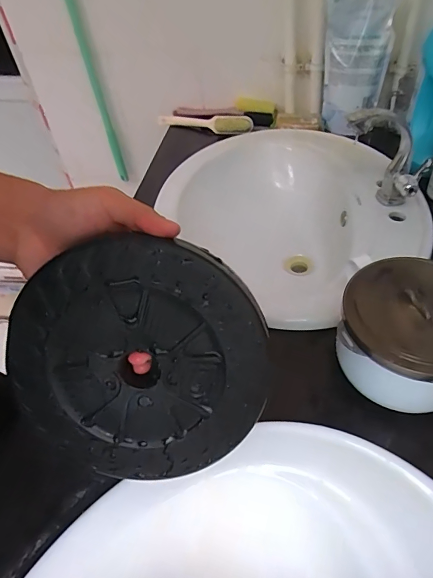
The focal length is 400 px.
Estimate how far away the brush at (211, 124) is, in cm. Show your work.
Edge pixels: (159, 123), (253, 125)
Actual span parallel to the image plane ≈ 21.1 cm
Span in pixels = √((253 - 159)² + (125 - 123)²) = 94 px
Distance from the camera = focal length × actual span / span in pixels = 400 × 21.1 / 94 = 89.8 cm
